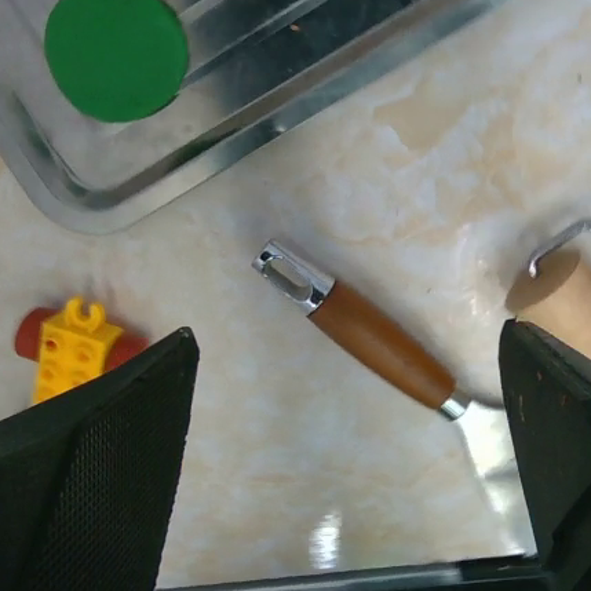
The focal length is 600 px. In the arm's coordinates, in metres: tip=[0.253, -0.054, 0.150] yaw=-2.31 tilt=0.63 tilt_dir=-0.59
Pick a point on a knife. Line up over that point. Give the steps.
Knife: pixel (357, 325)
Where the gripper would land: (389, 230)
Error right in the image ≈ -0.013 m
Error up in the image ≈ -0.039 m
Image right, in the arm's axes = (cos(yaw), sin(yaw)) = (cos(-2.31), sin(-2.31)) = (-0.674, -0.739)
Image up, in the arm's axes = (-sin(yaw), cos(yaw)) = (0.739, -0.674)
Move = error right * image right + error up * image up = -0.013 * (-0.674, -0.739) + (-0.039) * (0.739, -0.674) = (-0.020, 0.036) m
Target = tip + move = (0.253, -0.054) + (-0.020, 0.036) = (0.233, -0.018) m
Distance to move = sqrt((-0.020)^2 + 0.036^2) = 0.041 m
Already lined up (within 0.02 m)? 0.041 >= 0.02, so no
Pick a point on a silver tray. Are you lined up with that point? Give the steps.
Silver tray: pixel (312, 6)
Where the gripper would land: (389, 230)
Error right in the image ≈ -0.034 m
Error up in the image ≈ 0.099 m
Image right, in the arm's axes = (cos(yaw), sin(yaw)) = (cos(-2.31), sin(-2.31)) = (-0.674, -0.739)
Image up, in the arm's axes = (-sin(yaw), cos(yaw)) = (0.739, -0.674)
Move = error right * image right + error up * image up = -0.034 * (-0.674, -0.739) + 0.099 * (0.739, -0.674) = (0.096, -0.042) m
Target = tip + move = (0.253, -0.054) + (0.096, -0.042) = (0.349, -0.096) m
Distance to move = sqrt(0.096^2 + (-0.042)^2) = 0.105 m
Lined up (within 0.02 m)? 0.105 >= 0.02, so no
